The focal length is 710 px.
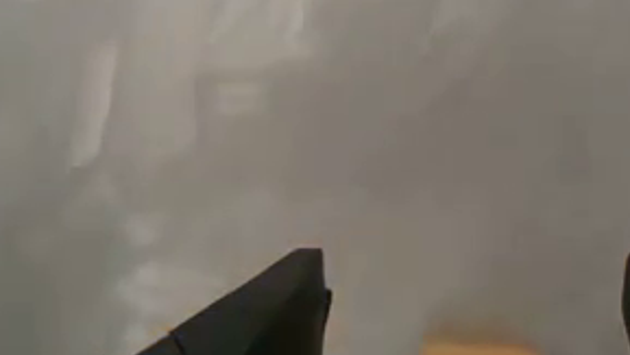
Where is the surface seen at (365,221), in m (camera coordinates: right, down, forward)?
(0.014, 0.011, 0.184)

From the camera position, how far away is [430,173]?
0.593ft

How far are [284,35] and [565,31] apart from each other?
0.231 feet

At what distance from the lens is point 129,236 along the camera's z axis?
0.188 meters

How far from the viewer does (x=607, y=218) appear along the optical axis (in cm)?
18.1

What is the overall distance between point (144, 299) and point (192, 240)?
0.021 meters

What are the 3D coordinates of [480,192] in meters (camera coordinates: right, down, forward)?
(0.043, 0.004, 0.181)

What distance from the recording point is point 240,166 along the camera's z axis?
18.3cm

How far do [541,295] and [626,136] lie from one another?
48mm

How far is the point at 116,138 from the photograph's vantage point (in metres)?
0.183

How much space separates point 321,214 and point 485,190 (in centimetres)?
4.3

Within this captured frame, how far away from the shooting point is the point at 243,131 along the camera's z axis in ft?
0.593

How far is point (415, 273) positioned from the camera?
7.35 inches

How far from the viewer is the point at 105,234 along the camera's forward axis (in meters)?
0.188

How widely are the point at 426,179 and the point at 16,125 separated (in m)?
0.103

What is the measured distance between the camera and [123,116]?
18.1 centimetres

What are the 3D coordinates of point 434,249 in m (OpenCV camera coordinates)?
(0.032, 0.019, 0.185)

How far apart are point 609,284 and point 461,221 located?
4.5 cm
